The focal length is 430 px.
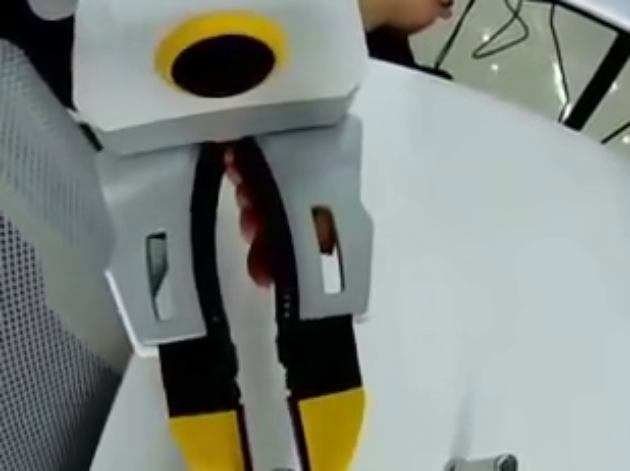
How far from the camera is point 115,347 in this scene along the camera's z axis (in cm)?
24.5

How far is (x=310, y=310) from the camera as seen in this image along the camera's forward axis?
0.123 m

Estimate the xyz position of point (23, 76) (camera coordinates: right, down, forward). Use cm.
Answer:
(-13.1, -8.1, 15.9)

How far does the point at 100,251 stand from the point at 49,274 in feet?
0.123

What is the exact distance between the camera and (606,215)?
1.148 ft

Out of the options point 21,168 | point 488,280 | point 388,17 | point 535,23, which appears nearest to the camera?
point 21,168

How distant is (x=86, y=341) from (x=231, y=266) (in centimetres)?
10.2

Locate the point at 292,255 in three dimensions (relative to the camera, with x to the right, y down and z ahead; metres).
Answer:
(-0.007, 0.006, 0.127)

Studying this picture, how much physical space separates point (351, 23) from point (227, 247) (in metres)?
0.203

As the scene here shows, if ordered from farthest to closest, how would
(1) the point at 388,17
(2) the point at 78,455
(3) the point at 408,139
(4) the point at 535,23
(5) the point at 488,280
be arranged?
(4) the point at 535,23, (1) the point at 388,17, (3) the point at 408,139, (5) the point at 488,280, (2) the point at 78,455

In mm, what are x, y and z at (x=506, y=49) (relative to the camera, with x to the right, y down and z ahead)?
(914, -903, 1778)

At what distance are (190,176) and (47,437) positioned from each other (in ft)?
0.607

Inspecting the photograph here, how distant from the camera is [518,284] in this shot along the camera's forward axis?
28.9 centimetres

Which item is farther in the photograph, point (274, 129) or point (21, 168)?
point (21, 168)

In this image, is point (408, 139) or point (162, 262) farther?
point (408, 139)

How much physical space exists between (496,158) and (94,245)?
0.328 metres

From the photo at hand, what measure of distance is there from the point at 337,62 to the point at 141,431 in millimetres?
206

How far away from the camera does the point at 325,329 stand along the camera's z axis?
12.3cm

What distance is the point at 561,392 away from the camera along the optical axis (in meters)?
0.246

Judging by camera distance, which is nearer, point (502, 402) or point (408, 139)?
point (502, 402)

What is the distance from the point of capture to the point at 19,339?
17.8cm

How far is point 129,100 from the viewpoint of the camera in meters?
0.096

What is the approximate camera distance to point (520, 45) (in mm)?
1767
